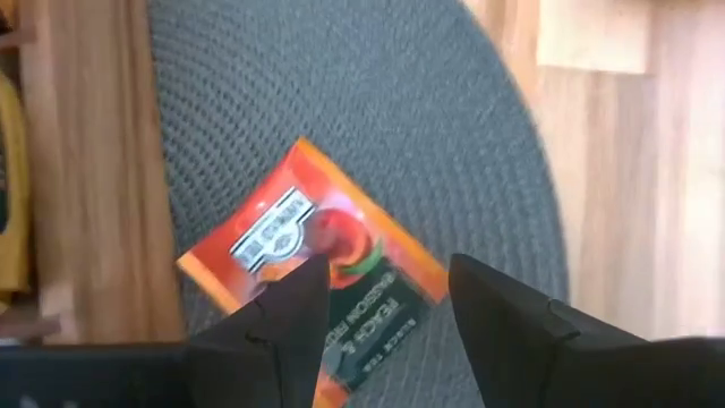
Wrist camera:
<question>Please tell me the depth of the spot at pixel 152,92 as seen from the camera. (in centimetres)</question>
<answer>about 14.2 cm</answer>
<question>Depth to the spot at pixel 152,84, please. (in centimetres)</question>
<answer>about 14.3 cm</answer>
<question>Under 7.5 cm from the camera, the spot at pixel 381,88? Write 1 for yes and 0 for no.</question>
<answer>0</answer>
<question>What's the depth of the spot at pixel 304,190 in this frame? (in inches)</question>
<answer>about 5.3 in</answer>
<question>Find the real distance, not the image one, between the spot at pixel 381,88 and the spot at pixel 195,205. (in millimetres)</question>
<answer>about 84 mm</answer>
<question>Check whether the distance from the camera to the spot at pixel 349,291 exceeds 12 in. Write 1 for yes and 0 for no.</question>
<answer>0</answer>
